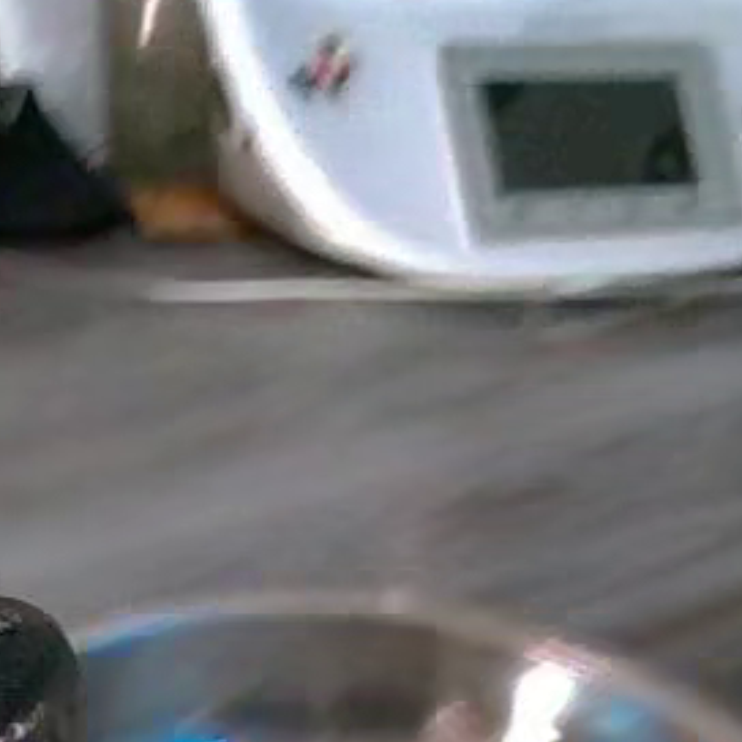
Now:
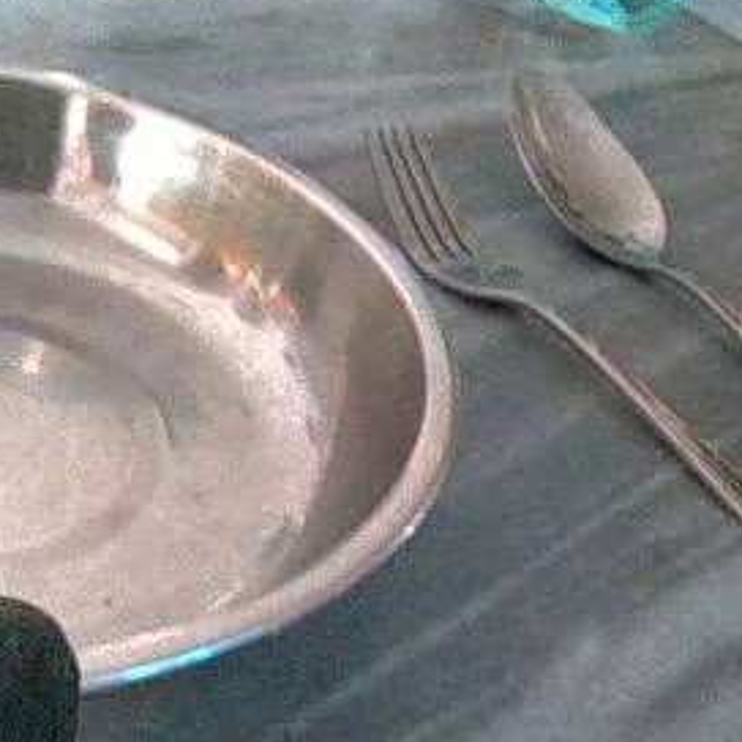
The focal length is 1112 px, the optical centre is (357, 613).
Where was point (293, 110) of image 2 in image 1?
[660, 555]
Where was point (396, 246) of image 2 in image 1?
out of view
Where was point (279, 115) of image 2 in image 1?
[645, 565]
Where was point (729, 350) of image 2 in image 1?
out of view
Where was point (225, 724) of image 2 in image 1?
out of view
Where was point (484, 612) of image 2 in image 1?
out of view
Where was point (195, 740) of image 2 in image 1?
out of view
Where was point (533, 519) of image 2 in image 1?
out of view
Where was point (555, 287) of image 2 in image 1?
out of view
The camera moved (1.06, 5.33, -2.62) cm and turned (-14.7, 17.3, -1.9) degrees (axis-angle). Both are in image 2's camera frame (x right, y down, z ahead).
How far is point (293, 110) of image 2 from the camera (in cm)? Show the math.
Same point in image 1: (660, 555)
Lens distortion: small
Corrected for the turn = (660, 555) rotated by (14.7, -17.3, 1.9) degrees = (328, 269)
Disparity in y = 269 - 110 = 159 px
Pixels from centre = 269 - 613 = -344 px
Depth = (focal length * move down - pixels from centre * move ahead) / disparity = (1112 * 5.33 - (-344) * (-2.62)) / 159 = (5926.96 - 901.28) / 159 = 5025.68 / 159 = 31.6 cm
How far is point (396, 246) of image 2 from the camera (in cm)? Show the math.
Same point in image 1: out of view, so can't triangulate
Estimated depth ~ 26.7 cm
